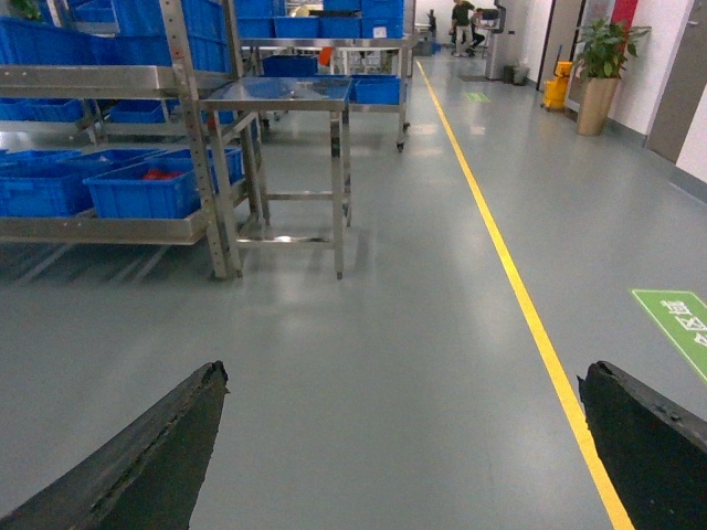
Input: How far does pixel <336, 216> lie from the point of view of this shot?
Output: 6.1ft
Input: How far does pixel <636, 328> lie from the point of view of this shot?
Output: 5.6ft
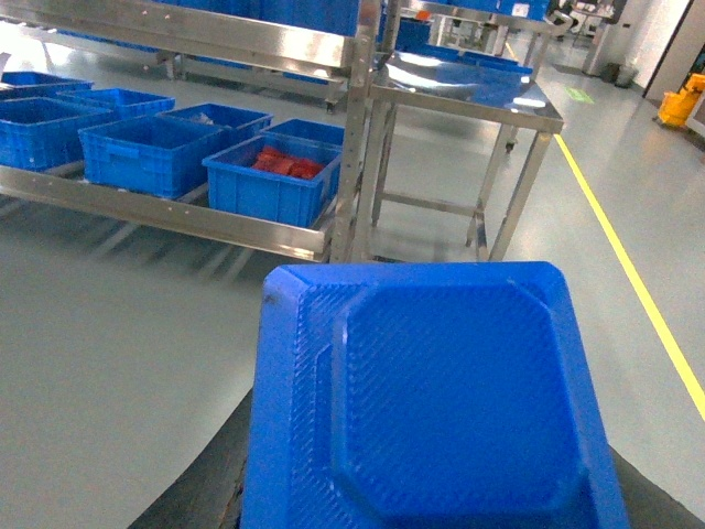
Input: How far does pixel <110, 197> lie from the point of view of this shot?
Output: 4.6ft
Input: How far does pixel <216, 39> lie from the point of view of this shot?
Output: 3.6ft
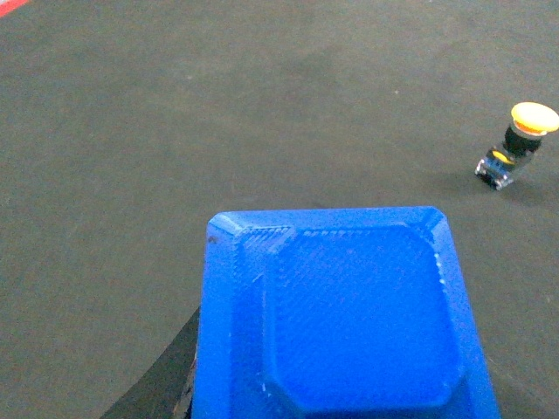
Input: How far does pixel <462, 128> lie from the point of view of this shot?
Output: 1.4ft
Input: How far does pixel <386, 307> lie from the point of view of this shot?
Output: 0.2ft
